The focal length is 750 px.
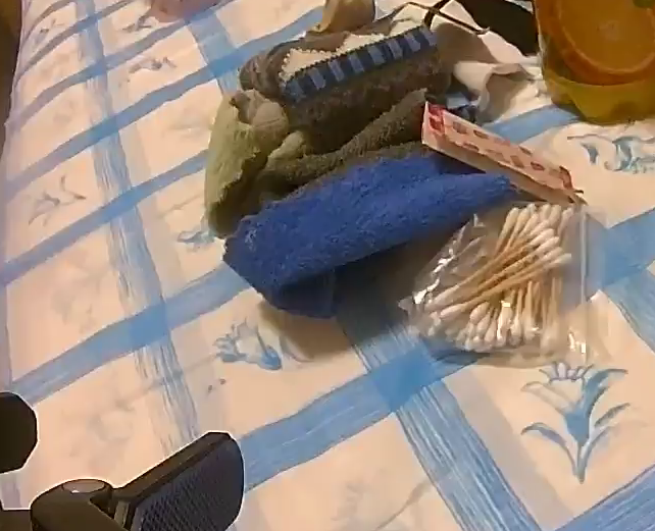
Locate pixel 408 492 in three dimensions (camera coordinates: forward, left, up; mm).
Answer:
(305, -31, -94)

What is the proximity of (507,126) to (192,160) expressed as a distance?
0.708ft

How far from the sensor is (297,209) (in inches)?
13.67

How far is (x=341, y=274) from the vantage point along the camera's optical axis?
386 millimetres

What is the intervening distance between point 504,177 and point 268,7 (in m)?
0.370

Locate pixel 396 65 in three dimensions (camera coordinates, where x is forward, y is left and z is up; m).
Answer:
(0.398, -0.035, 0.107)

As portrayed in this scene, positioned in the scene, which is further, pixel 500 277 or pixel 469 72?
pixel 469 72

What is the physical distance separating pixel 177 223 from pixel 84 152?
15.5 centimetres

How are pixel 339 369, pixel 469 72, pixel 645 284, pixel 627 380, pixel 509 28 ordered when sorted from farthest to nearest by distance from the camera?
1. pixel 509 28
2. pixel 469 72
3. pixel 339 369
4. pixel 645 284
5. pixel 627 380

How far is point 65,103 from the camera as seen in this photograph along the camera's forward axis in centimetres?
64.9

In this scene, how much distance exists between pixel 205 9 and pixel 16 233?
11.15 inches

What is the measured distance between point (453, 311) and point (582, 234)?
83mm

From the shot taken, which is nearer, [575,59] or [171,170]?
[575,59]

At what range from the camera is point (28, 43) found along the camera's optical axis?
31.79 inches

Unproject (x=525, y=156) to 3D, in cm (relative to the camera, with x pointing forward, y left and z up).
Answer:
(37.7, -10.0, 5.6)

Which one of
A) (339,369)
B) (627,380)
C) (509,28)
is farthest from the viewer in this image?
(509,28)

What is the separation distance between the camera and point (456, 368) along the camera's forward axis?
337mm

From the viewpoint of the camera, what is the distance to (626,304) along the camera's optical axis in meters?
0.327

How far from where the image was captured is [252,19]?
633 mm

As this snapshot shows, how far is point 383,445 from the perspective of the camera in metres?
0.324

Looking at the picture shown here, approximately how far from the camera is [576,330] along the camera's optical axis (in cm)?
32.7

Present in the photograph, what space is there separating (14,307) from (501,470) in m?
0.340

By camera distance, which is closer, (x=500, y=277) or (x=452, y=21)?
(x=500, y=277)
